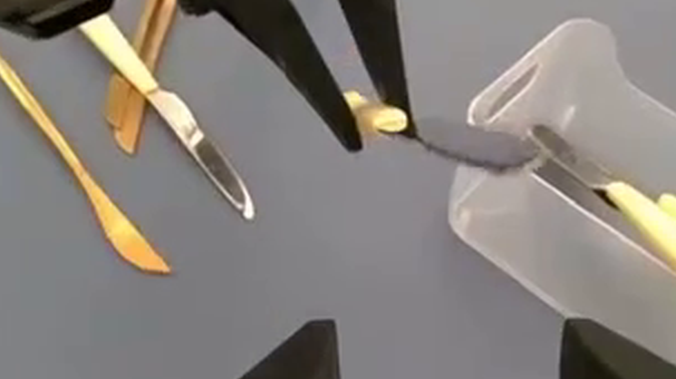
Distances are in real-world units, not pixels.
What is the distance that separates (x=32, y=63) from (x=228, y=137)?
0.133 meters

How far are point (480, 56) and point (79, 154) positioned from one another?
0.918ft

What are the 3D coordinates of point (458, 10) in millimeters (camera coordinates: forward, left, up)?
(555, -92, 135)

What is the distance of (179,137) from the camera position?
0.436 m

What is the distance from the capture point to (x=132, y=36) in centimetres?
49.0

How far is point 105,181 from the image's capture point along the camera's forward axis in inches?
16.23

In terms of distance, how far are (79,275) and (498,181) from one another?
0.715 ft

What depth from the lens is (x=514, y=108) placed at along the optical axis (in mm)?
434

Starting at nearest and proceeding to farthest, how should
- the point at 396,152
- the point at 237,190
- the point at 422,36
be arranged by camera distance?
the point at 237,190
the point at 396,152
the point at 422,36

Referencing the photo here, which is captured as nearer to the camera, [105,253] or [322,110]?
[322,110]

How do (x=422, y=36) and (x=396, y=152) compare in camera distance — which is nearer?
(x=396, y=152)

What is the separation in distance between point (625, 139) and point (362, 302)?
0.201 meters

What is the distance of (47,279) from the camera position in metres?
0.369

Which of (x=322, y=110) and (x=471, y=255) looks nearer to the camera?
(x=322, y=110)

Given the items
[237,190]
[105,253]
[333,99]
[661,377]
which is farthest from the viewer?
[237,190]

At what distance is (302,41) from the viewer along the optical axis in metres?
0.230

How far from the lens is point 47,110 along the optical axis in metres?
0.441

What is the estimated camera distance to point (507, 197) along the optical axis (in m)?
0.367

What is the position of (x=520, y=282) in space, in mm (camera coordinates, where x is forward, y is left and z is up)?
(400, -103, -52)

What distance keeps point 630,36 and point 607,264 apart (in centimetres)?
28.4

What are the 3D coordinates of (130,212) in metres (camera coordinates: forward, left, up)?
(0.401, 0.112, -0.013)

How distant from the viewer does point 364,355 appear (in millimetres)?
362

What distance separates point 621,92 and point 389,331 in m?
0.208
